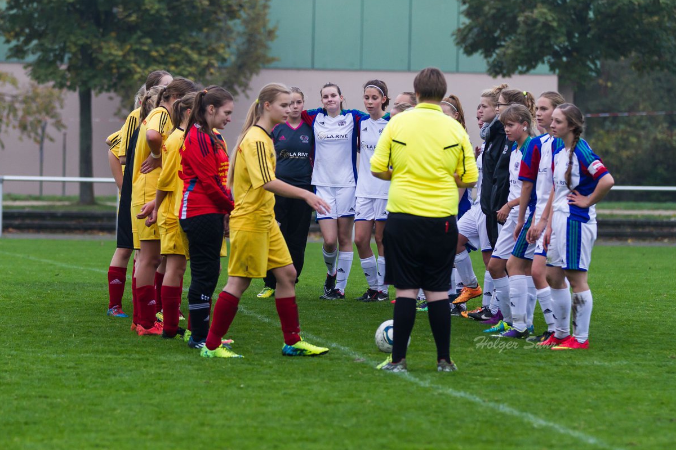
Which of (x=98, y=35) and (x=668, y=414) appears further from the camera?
(x=98, y=35)

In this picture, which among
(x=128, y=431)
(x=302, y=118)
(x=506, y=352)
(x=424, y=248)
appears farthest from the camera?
(x=302, y=118)

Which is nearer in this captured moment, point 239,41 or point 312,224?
point 312,224

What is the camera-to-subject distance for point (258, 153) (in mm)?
11241

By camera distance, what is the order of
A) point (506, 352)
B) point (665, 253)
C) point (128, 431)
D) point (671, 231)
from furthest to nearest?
1. point (671, 231)
2. point (665, 253)
3. point (506, 352)
4. point (128, 431)

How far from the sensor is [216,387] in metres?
10.2

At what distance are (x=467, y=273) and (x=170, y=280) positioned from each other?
5.49 meters

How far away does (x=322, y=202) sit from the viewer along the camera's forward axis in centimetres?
1053

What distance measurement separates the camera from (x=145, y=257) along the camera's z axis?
13724 millimetres

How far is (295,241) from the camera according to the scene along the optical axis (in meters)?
18.3

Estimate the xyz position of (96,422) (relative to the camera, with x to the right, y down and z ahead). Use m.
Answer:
(-1.23, 1.00, 8.77)

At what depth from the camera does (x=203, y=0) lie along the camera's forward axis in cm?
4739

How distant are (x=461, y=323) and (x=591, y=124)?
2269 inches

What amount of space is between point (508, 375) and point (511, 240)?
143 inches

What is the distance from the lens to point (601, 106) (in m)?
77.1

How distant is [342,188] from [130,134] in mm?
4350

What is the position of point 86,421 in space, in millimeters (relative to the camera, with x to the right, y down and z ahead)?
(-1281, 1002, 8788)

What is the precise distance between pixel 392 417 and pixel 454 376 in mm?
2007

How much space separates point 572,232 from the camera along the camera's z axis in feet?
40.7

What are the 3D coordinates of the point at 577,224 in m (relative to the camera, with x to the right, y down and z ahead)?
(1.72, -0.01, 12.42)

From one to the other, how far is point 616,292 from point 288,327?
29.0 feet

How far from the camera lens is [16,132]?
2451 inches
